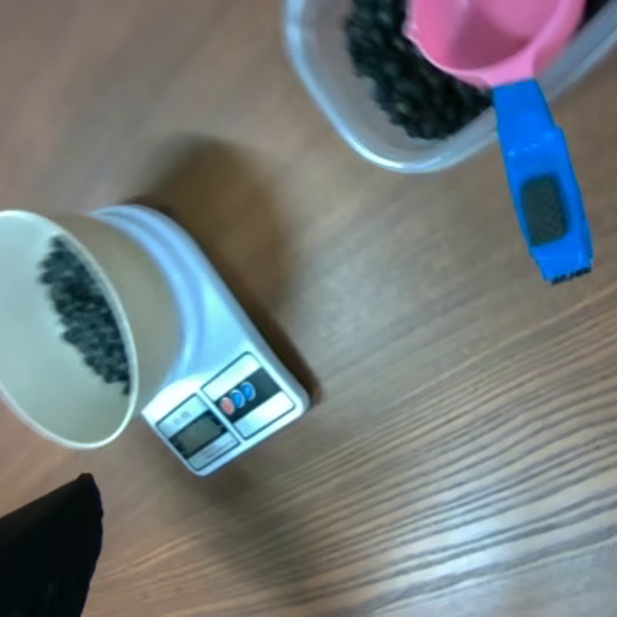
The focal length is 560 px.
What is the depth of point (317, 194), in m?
0.366
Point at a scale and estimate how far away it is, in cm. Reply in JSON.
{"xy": [230, 400], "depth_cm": 43.0}
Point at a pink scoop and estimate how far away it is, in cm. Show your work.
Location: (489, 40)
Edge pixels: (415, 43), (564, 43)
Apparent span = 564 - 415 = 149 px
Real span ~ 6.5 cm
Distance from the camera = focal length * real span / apparent span = 560 * 6.5 / 149 = 24.4 cm
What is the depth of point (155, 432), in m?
0.516
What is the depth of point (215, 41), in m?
0.363
